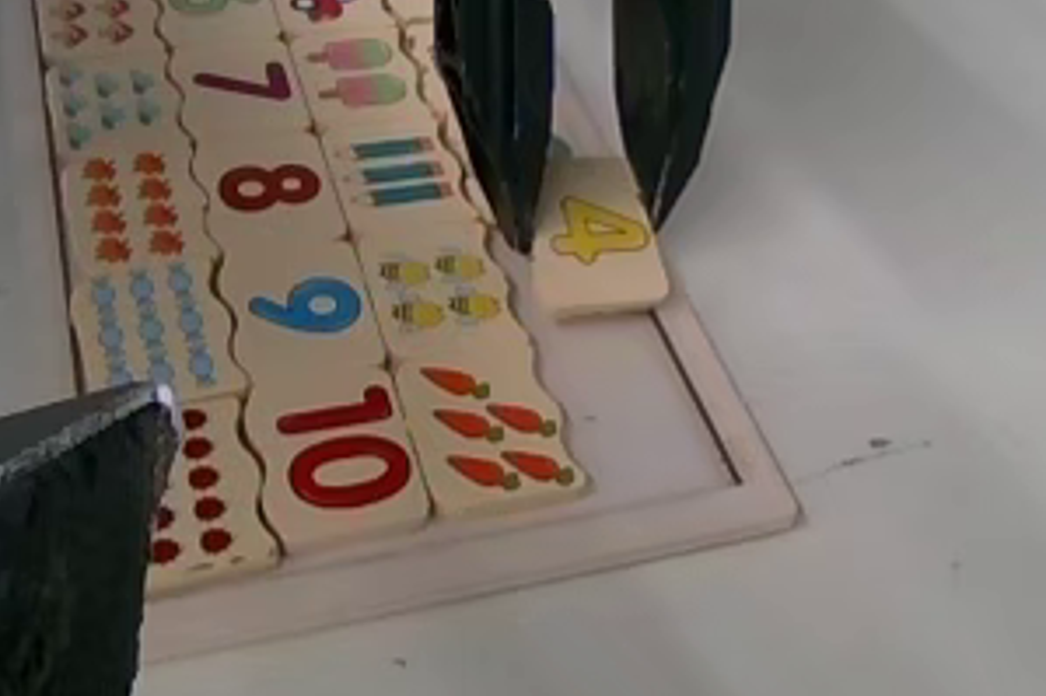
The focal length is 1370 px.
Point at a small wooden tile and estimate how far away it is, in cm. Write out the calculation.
Location: (334, 449)
Edges: (267, 470), (408, 442)
Apparent span = sqrt((408 - 267)^2 + (470 - 442)^2) = 144 px
Physical span: about 2.5 cm
Depth = focal length * physical span / apparent span = 1370 * 2.5 / 144 = 23.8 cm
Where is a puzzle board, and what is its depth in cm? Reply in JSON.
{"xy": [404, 442], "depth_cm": 24.5}
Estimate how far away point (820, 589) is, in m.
0.23
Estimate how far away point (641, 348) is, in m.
0.27
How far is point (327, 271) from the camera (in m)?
0.27
